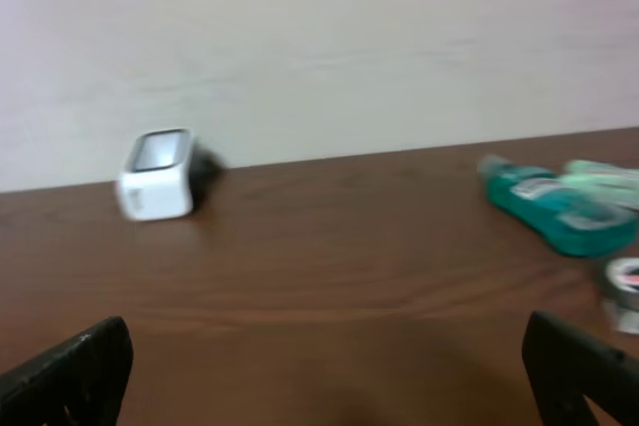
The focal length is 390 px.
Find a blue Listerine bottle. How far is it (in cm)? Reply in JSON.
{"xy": [587, 226], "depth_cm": 34.1}
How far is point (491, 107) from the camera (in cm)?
55.2
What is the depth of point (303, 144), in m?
0.583
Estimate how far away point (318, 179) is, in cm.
54.8
